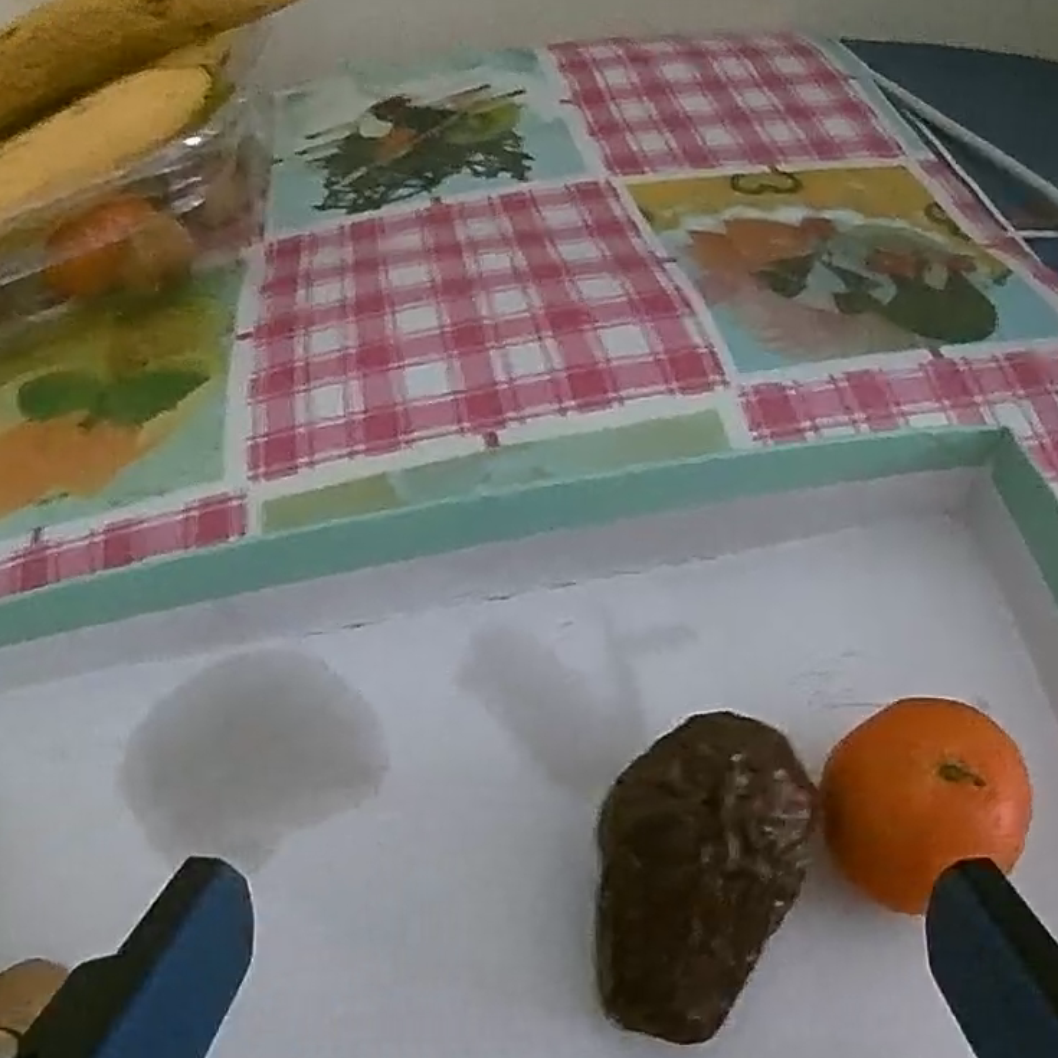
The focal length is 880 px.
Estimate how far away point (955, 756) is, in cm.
13.8
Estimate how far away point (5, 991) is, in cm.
12.9
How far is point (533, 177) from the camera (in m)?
0.285
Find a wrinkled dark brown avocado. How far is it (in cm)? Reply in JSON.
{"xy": [703, 832], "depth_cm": 13.5}
